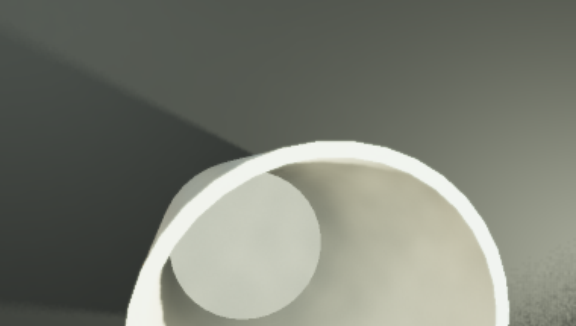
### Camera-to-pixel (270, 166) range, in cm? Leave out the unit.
13.2

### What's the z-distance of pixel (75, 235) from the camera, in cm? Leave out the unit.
22.3

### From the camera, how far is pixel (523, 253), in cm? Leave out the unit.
26.0

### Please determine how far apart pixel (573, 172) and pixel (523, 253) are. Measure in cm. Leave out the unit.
3.7

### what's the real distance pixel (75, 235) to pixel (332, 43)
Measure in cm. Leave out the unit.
10.2

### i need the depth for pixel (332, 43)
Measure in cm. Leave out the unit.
23.7

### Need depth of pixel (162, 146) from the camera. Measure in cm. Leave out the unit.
22.7

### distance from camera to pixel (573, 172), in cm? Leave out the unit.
26.2

